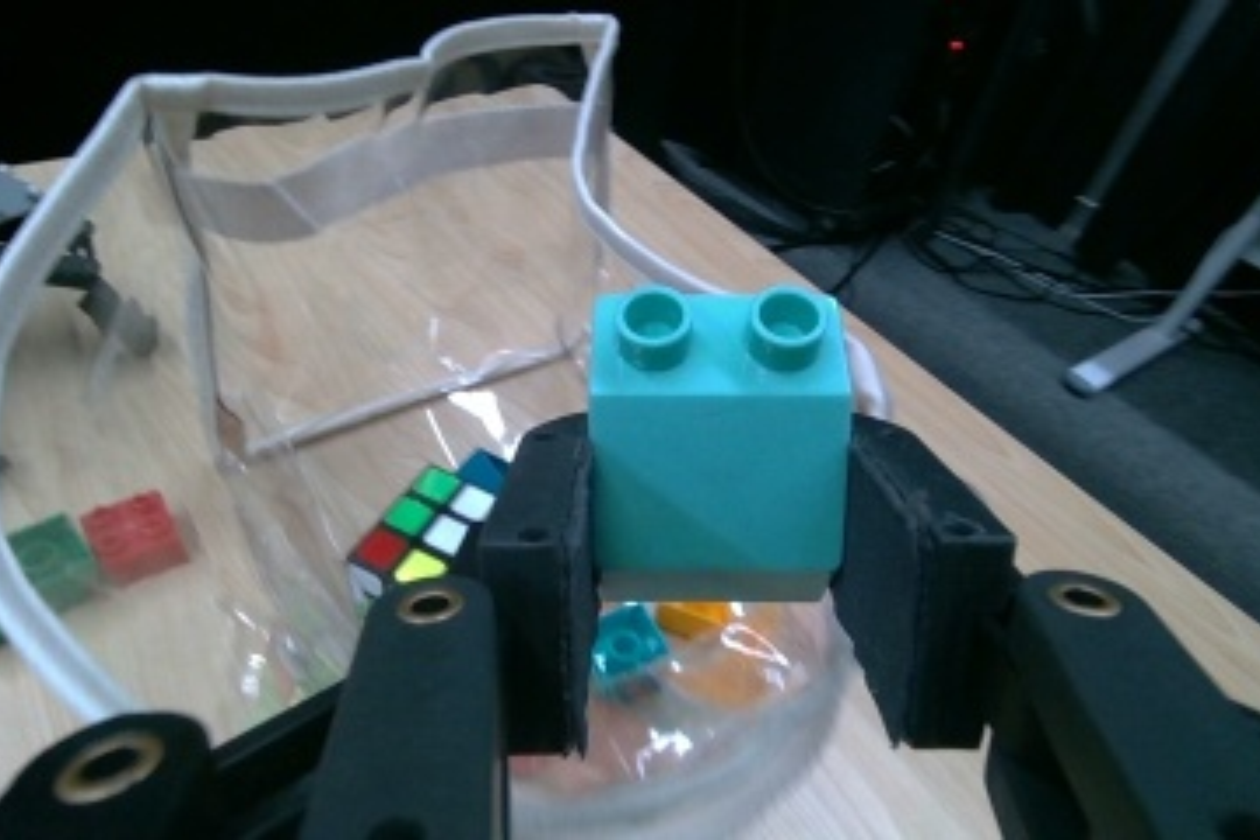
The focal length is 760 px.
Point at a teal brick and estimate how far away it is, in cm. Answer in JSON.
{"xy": [719, 383], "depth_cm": 8.6}
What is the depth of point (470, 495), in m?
0.314
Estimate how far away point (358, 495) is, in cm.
37.4
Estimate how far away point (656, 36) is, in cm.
166.5
